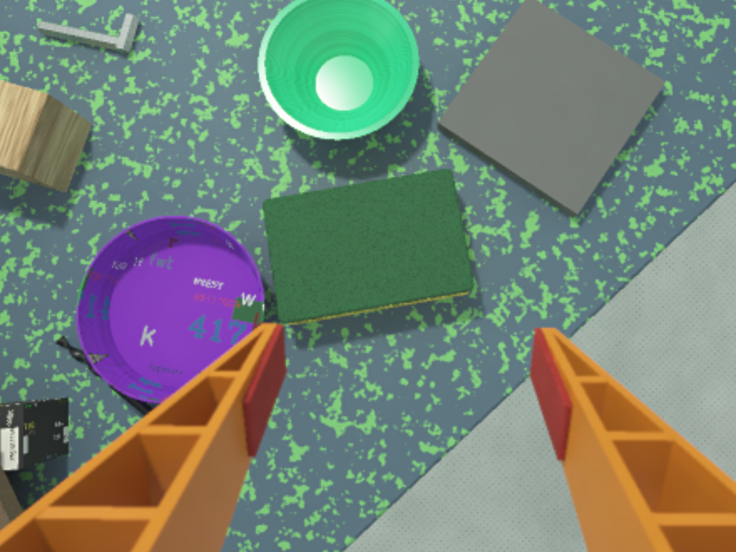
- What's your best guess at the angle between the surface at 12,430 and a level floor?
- about 0°
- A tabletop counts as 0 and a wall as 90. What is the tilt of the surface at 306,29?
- about 48°
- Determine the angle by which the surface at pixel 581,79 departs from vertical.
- about 90°
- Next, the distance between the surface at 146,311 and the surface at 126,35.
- about 16.4 cm
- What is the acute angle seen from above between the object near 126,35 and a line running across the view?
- about 13°
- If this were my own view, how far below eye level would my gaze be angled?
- about 82°
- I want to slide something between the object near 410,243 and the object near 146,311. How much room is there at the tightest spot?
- about 0.6 cm
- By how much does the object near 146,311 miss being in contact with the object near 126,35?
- about 11.3 cm
